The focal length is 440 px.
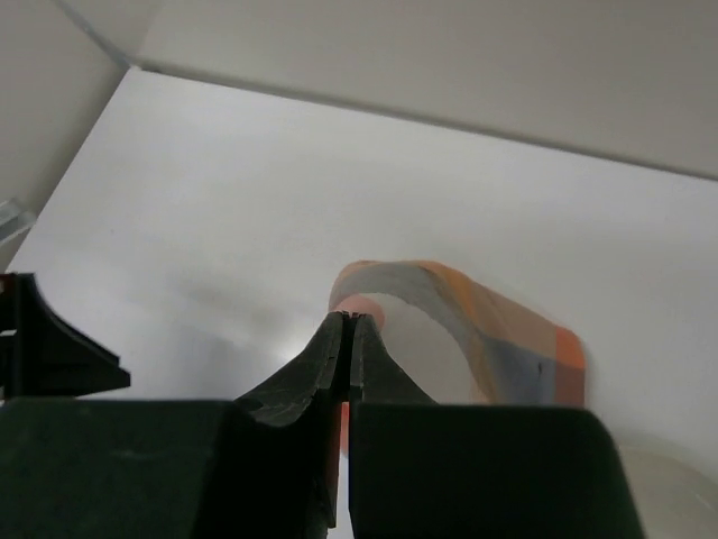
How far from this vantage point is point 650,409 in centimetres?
42.7

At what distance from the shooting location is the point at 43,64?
2.177 ft

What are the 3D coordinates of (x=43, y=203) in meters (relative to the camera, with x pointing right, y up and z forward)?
(-0.530, 0.101, 0.708)

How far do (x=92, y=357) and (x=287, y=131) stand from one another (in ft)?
1.335

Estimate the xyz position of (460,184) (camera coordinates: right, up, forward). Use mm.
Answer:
(115, 102, 552)

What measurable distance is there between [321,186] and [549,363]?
355 mm

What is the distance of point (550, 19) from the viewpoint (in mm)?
375

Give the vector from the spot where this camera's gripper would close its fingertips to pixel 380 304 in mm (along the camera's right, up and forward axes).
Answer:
(20, -26, 364)

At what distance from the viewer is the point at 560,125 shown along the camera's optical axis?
505 millimetres

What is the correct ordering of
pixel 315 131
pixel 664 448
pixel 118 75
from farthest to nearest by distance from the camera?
pixel 118 75
pixel 315 131
pixel 664 448

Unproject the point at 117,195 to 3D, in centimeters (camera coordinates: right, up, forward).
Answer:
(-38.8, 10.8, 67.3)

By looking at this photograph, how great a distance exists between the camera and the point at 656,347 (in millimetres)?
444

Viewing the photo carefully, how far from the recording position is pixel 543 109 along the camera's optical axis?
0.490 meters

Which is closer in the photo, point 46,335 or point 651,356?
point 46,335

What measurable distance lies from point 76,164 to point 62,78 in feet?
0.441

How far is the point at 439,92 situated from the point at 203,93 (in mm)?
398

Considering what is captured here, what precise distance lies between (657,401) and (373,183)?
398mm

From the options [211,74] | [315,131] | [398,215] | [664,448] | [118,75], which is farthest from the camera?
[118,75]

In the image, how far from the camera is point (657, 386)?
43.2cm

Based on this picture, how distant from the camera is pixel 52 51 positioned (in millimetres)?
669

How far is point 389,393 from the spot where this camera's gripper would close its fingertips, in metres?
0.069

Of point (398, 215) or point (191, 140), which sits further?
point (191, 140)

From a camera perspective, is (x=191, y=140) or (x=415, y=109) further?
(x=191, y=140)

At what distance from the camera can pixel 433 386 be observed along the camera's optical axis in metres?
0.469

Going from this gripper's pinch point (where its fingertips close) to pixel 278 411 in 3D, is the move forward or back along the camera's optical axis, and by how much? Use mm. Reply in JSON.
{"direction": "back", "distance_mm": 79}

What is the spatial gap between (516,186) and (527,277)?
0.383 feet

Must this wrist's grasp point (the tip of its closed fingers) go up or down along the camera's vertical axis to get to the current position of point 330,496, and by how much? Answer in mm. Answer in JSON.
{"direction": "down", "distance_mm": 17}
